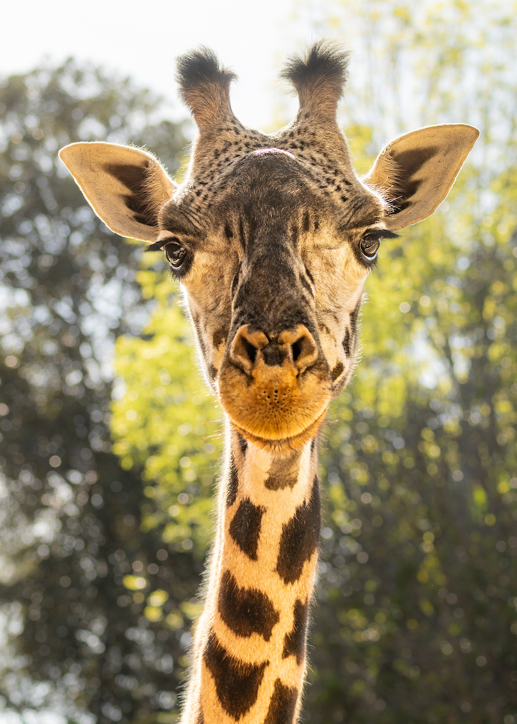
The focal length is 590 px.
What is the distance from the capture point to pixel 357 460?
14180 mm

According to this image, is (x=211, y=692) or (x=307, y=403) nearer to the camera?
(x=307, y=403)

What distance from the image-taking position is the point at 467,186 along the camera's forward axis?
1387 centimetres

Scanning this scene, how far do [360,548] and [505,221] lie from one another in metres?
8.72

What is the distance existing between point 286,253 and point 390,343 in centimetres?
1184

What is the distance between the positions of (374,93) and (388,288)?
16.2ft

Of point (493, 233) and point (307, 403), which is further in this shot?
point (493, 233)

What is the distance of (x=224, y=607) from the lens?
8.94 ft

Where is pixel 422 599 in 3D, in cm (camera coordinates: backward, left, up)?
(-1379, -383, -554)

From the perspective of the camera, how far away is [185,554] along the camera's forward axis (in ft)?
71.1

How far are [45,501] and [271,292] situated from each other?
78.9ft

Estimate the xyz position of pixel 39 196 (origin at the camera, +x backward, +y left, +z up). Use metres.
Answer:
(-26.05, 9.65, 7.27)

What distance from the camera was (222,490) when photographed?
306 centimetres

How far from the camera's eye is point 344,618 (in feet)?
49.2

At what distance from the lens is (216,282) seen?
2.78 meters

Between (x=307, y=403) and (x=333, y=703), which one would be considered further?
(x=333, y=703)

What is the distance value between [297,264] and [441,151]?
5.12ft

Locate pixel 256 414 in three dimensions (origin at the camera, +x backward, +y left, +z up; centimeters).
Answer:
(-209, 1, -19)

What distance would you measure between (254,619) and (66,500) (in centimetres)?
2331

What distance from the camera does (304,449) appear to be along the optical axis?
266 centimetres

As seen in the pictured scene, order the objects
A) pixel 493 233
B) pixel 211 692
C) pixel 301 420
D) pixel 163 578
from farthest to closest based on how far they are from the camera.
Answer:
1. pixel 163 578
2. pixel 493 233
3. pixel 211 692
4. pixel 301 420

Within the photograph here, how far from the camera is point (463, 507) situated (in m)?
14.0

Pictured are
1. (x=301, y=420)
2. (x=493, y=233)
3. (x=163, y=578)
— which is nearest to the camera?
(x=301, y=420)
